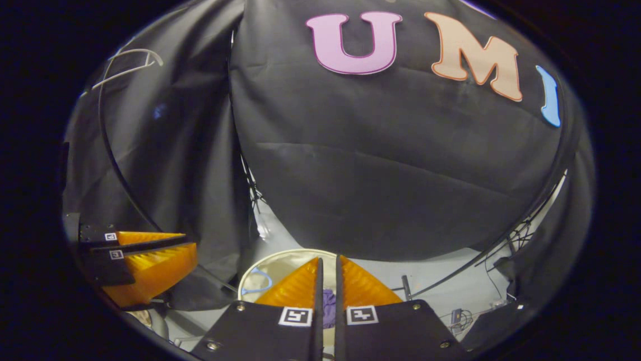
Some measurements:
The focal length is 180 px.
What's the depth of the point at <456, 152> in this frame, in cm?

approximately 45.5 centimetres

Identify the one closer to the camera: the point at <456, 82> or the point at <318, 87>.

the point at <456, 82>

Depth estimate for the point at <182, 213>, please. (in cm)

approximately 53.9 centimetres

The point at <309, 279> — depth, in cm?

approximately 9.9 centimetres

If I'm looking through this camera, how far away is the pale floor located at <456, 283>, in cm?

approximately 59.0 centimetres

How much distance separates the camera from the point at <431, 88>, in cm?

approximately 38.8 centimetres

